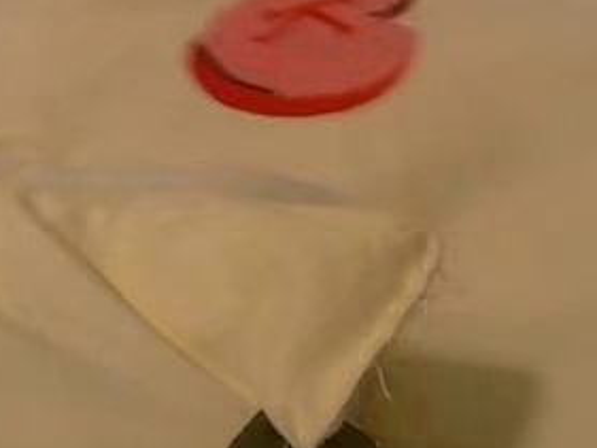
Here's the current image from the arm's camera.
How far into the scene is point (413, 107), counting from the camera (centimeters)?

16 cm.

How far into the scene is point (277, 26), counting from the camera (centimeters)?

19 cm.

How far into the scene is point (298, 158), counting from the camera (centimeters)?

15 cm.

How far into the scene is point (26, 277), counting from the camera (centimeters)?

13 cm.

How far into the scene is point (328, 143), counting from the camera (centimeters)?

16 cm.

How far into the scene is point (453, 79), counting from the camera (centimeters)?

17 cm.

